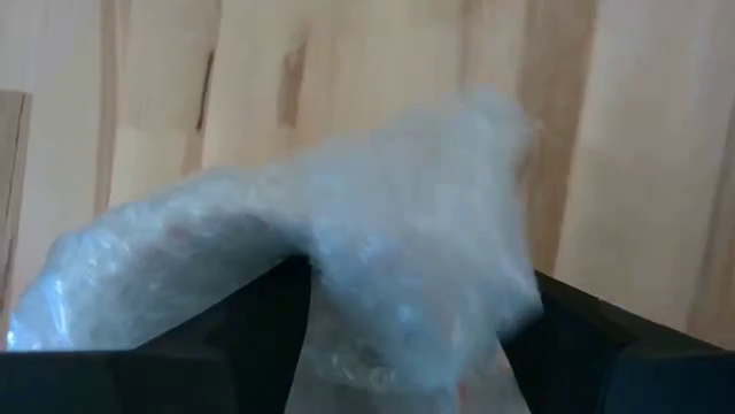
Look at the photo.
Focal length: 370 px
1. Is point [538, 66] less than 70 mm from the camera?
no
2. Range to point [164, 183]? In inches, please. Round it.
7 in
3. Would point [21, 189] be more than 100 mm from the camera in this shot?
yes
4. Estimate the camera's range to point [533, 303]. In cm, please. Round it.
8 cm
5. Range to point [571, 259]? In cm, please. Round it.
17 cm
